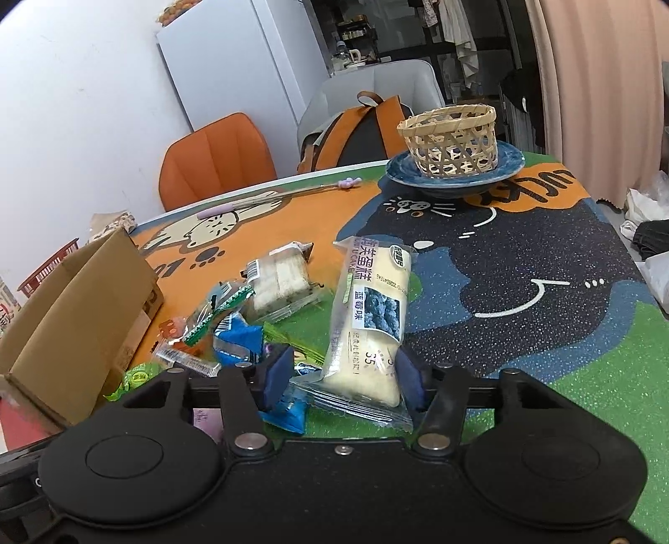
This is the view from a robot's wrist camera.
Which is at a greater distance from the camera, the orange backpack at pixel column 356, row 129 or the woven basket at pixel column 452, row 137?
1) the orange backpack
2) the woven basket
1
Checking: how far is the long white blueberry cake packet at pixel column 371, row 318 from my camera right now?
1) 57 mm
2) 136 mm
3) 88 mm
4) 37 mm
2
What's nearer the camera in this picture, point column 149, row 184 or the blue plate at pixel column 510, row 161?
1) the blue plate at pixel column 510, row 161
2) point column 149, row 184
1
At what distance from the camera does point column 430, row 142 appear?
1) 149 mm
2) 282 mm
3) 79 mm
2
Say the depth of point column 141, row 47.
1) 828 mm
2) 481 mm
1
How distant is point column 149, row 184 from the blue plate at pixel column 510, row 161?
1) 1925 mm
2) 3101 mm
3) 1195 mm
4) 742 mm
3
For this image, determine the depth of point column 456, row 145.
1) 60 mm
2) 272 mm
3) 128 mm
2
